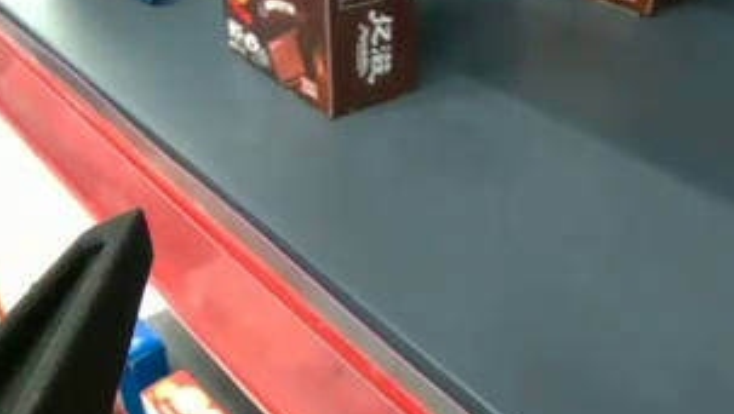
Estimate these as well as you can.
[INFO] depth at the spot at pixel (x=444, y=115) (meters): 0.346
[INFO] relative depth the spot at pixel (x=478, y=73) wrt the spot at pixel (x=597, y=294) (meters): 0.121
[INFO] further back: the spot at pixel (x=132, y=42) or the spot at pixel (x=650, y=291): spot at pixel (x=132, y=42)
